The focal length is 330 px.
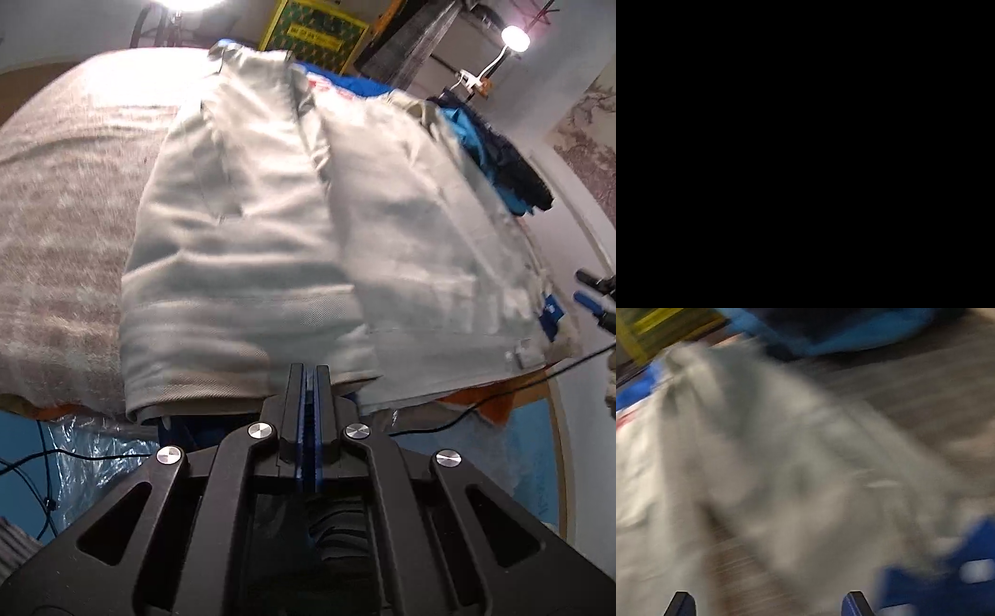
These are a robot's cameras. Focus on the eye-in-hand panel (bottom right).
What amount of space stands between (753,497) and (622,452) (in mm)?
278

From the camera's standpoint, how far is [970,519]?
0.19 m

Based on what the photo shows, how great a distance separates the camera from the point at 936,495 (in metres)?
0.21

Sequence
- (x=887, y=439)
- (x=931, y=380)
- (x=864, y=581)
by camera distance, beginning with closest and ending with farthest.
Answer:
(x=864, y=581), (x=887, y=439), (x=931, y=380)

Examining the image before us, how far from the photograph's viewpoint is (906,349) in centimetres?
37.5

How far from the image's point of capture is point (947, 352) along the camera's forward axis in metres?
0.35

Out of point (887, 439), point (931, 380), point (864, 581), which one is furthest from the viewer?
point (931, 380)

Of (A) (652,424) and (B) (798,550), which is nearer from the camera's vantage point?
(B) (798,550)

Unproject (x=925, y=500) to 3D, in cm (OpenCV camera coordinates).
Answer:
(8.2, 2.4, 21.1)

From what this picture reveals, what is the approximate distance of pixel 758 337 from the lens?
14.65 inches

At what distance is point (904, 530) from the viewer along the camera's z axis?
203 mm

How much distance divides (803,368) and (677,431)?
0.17m

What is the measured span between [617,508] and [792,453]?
22.0 cm

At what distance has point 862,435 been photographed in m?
0.26

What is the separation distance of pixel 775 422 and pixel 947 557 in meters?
0.21

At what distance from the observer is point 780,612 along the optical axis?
203 mm

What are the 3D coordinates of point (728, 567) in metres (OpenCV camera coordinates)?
(-0.059, 0.081, 0.240)

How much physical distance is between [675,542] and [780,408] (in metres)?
0.16

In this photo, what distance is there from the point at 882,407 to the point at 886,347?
0.12 metres

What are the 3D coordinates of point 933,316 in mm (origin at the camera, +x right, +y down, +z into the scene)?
(156, -180, 350)

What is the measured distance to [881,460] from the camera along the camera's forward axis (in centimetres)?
24.2

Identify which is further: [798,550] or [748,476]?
[748,476]
